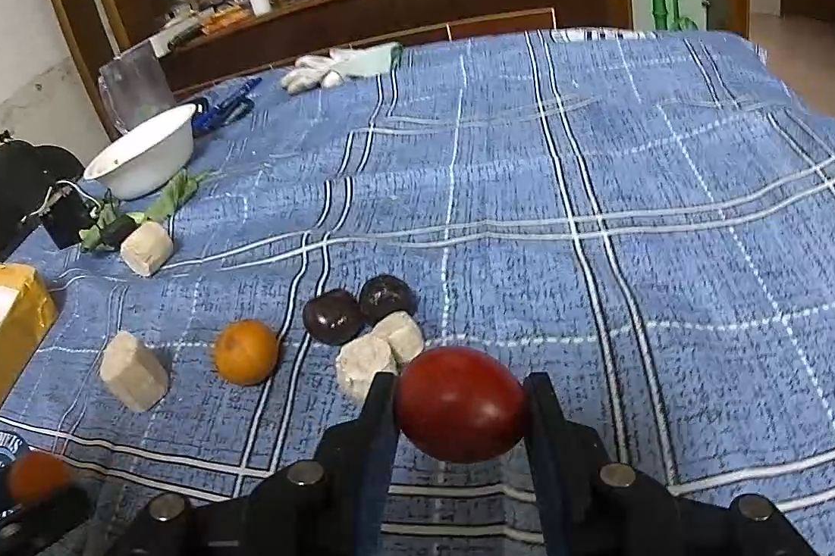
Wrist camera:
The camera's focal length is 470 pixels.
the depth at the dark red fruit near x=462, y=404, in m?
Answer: 0.101
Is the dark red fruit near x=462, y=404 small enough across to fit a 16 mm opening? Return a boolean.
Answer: False
